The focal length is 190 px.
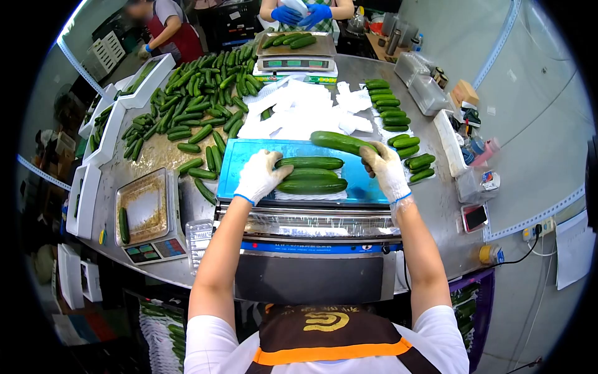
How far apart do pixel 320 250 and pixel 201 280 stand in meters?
0.291

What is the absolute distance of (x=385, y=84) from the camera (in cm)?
77.7

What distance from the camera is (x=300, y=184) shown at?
0.412m

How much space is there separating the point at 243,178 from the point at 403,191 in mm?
317

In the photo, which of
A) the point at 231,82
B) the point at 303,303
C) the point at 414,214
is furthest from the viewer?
the point at 231,82

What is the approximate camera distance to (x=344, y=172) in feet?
1.526

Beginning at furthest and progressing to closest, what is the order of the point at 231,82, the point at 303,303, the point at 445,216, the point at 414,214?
the point at 231,82 > the point at 445,216 > the point at 303,303 > the point at 414,214

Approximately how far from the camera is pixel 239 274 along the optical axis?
43.5 cm

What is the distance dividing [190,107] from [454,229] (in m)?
1.249

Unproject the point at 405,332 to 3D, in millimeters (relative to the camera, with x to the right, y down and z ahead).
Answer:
(159, 236, 212)

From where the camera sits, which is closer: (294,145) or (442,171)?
(294,145)

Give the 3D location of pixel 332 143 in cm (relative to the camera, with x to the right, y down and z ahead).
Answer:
(4.5, -8.2, 35.4)

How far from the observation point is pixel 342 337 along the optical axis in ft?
0.732

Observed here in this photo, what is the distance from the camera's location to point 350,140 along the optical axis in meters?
0.358

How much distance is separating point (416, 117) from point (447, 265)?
70.5cm

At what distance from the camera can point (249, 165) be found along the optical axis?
388mm

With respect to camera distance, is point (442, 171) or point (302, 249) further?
point (442, 171)

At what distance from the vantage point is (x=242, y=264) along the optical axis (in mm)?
443

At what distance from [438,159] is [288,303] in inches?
32.64

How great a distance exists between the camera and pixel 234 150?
48.5 centimetres

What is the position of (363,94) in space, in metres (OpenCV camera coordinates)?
(0.238, -0.399, 0.733)

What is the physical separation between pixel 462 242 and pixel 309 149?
72.3 cm

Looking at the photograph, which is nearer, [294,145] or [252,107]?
[294,145]
